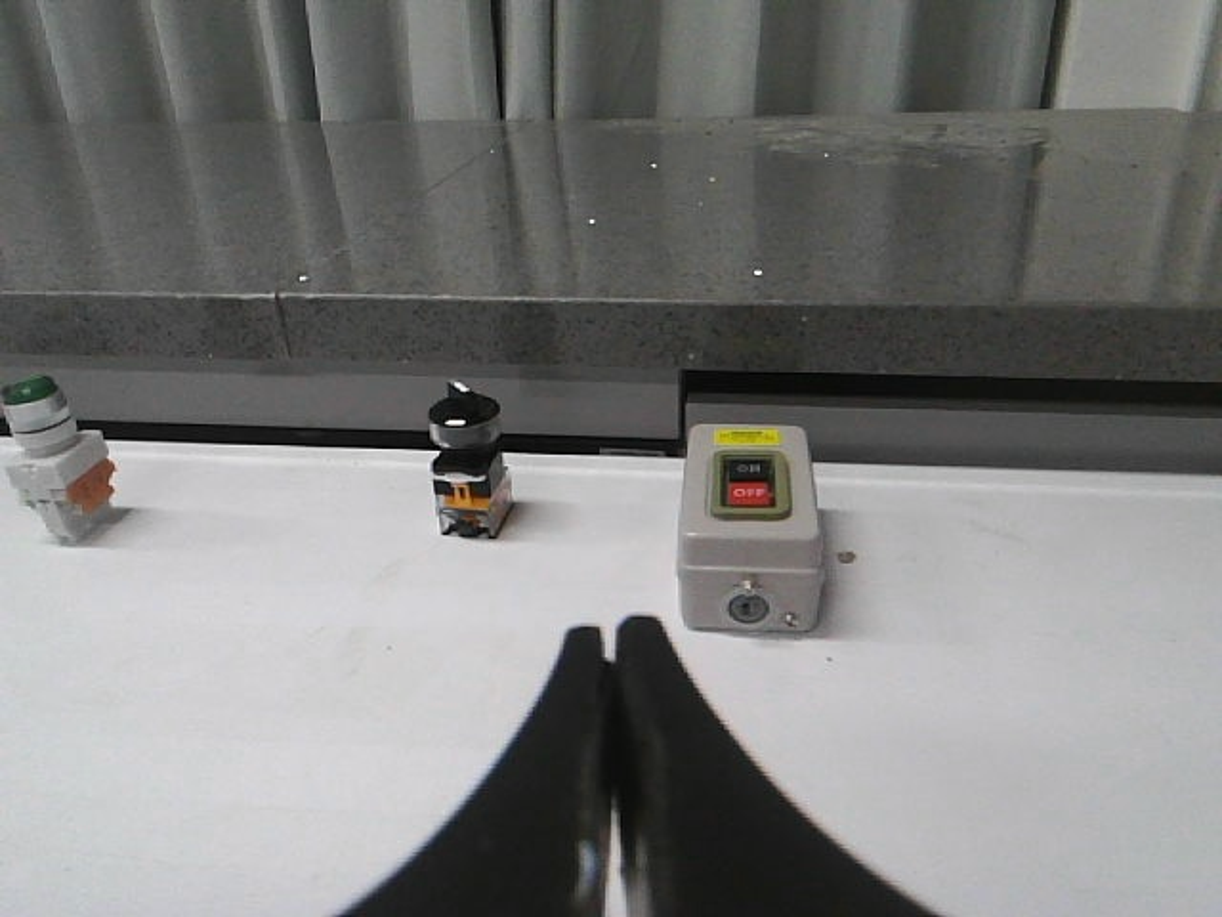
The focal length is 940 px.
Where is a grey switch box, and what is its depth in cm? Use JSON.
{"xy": [749, 514], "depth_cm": 38.3}
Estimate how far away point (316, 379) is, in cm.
55.0
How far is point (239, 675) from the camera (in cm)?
38.7
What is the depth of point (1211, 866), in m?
0.29
